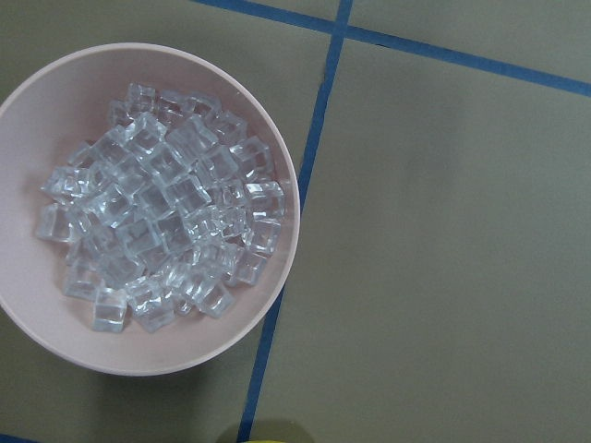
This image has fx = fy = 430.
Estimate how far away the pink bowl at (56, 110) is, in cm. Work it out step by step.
Physical size ≈ 19.9 cm
Edge pixels: (149, 44), (149, 374)
Size in the image = 374 − 44 = 330 px
Depth = focal length × physical size / size in the image = 430 × 19.9 / 330 = 25.9 cm
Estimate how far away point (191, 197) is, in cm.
29.6
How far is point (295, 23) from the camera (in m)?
0.345
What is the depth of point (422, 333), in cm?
36.0
